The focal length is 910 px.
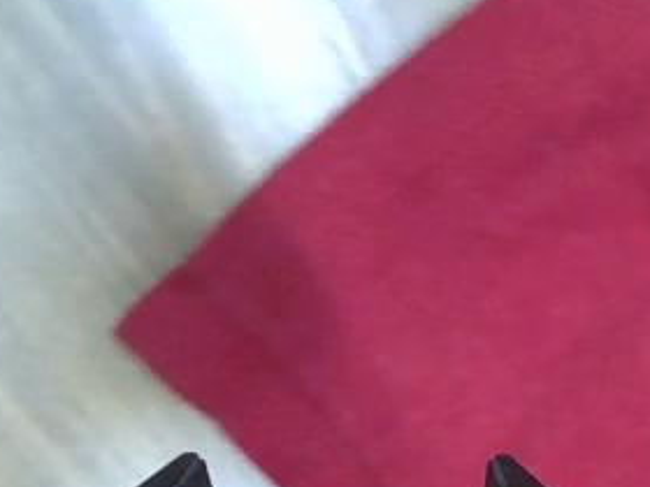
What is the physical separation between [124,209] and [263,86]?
0.122 ft

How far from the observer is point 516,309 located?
202mm

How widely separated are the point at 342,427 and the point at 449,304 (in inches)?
1.42

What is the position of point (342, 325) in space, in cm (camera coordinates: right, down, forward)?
(0.4, 1.8, 19.6)

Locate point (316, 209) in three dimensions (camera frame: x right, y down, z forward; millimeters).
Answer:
(-1, -7, 193)

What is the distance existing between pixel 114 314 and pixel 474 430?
0.275 feet

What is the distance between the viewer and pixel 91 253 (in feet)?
0.617

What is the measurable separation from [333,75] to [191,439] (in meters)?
0.082

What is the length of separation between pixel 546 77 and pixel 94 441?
0.405 ft

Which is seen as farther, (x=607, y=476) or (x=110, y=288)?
(x=607, y=476)

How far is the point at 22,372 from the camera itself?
18.9 cm

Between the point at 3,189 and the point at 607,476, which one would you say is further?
the point at 607,476

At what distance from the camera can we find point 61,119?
7.25 inches

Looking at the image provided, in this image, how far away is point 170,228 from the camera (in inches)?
7.47

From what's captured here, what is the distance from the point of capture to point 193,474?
0.449ft

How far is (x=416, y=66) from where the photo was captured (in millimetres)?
193

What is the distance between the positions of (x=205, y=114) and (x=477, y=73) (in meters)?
0.057

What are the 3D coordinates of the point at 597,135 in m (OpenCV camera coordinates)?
(0.060, -0.023, 0.199)

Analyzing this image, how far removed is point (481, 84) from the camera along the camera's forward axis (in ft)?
0.639

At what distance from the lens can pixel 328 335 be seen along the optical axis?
19.6cm
